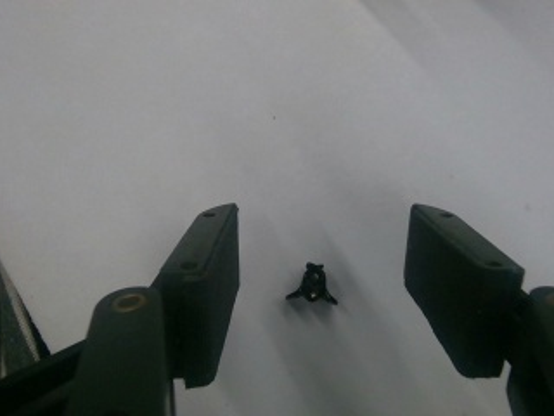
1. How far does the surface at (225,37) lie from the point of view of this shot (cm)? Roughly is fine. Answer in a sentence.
The camera is separated from the surface at (225,37) by 16 cm.
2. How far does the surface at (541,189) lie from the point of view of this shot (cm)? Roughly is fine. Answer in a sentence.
The camera is separated from the surface at (541,189) by 14 cm.
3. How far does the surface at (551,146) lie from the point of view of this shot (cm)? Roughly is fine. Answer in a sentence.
The camera is separated from the surface at (551,146) by 15 cm.
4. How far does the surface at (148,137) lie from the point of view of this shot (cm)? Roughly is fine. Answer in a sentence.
The camera is separated from the surface at (148,137) by 14 cm.
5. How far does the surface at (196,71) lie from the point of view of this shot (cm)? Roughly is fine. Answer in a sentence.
The camera is separated from the surface at (196,71) by 15 cm.
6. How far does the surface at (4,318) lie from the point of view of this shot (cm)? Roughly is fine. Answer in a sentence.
The camera is separated from the surface at (4,318) by 12 cm.
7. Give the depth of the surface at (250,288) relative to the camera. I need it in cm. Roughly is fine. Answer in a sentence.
The distance from the camera to the surface at (250,288) comes out to 13 cm.
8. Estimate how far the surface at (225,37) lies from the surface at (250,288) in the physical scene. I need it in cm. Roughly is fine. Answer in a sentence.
The vector from the surface at (250,288) to the surface at (225,37) has a length of 10 cm.
